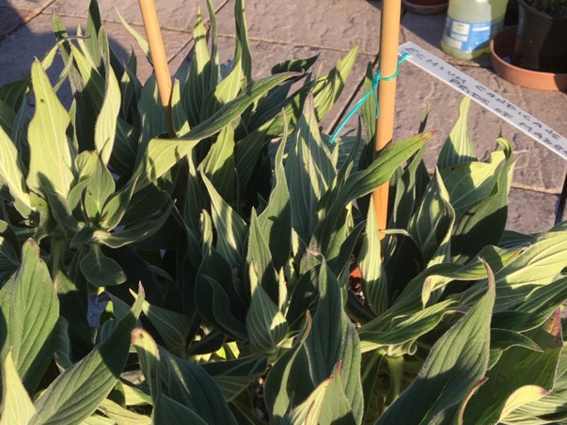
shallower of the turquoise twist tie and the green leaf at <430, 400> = the green leaf
